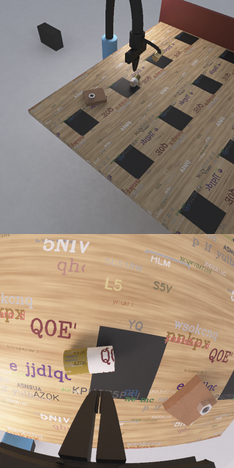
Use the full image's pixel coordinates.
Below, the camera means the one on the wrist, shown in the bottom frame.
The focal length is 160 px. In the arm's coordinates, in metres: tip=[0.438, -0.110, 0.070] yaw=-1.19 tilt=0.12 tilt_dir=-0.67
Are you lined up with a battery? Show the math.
Battery: at (89, 360)
Where the gripper would land: (99, 365)
Offset right in the picture ≈ -0.013 m
Offset up in the picture ≈ 0.006 m
Picture right, in the arm's axes = (cos(yaw), sin(yaw)) = (cos(-1.19), sin(-1.19)) = (0.372, -0.928)
Picture up, in the arm's axes = (-sin(yaw), cos(yaw)) = (0.928, 0.372)
Move = offset right × picture right + offset up × picture up = -0.013 × (0.372, -0.928) + 0.006 × (0.928, 0.372) = (0.001, 0.014) m
New position = tip + move = (0.438, -0.110) + (0.001, 0.014) = (0.439, -0.096) m
Length of the move = √(0.001² + 0.014²) = 0.014 m
Lined up (within 0.02 m)? 0.014 < 0.02, so yes
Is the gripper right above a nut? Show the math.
Nut: at (203, 405)
Where the gripper would land: (99, 365)
Offset right in the picture ≈ 0.184 m
Offset up in the picture ≈ -0.093 m
Picture right, in the arm's axes = (cos(yaw), sin(yaw)) = (cos(-1.19), sin(-1.19)) = (0.372, -0.928)
Picture up, in the arm's axes = (-sin(yaw), cos(yaw)) = (0.928, 0.372)
Move = offset right × picture right + offset up × picture up = 0.184 × (0.372, -0.928) + (-0.093) × (0.928, 0.372) = (-0.018, -0.205) m
New position = tip + move = (0.438, -0.110) + (-0.018, -0.205) = (0.420, -0.315) m
Length of the move = √((-0.018)² + (-0.205)²) = 0.206 m
Lined up (within 0.02 m)? 0.206 ≥ 0.02, so no
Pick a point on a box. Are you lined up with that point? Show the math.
Box: at (188, 401)
Where the gripper would land: (99, 365)
Offset right in the picture ≈ 0.154 m
Offset up in the picture ≈ -0.086 m
Picture right, in the arm's axes = (cos(yaw), sin(yaw)) = (cos(-1.19), sin(-1.19)) = (0.372, -0.928)
Picture up, in the arm's axes = (-sin(yaw), cos(yaw)) = (0.928, 0.372)
Move = offset right × picture right + offset up × picture up = 0.154 × (0.372, -0.928) + (-0.086) × (0.928, 0.372) = (-0.023, -0.175) m
New position = tip + move = (0.438, -0.110) + (-0.023, -0.175) = (0.415, -0.285) m
Length of the move = √((-0.023)² + (-0.175)²) = 0.177 m
Lined up (within 0.02 m)? 0.177 ≥ 0.02, so no
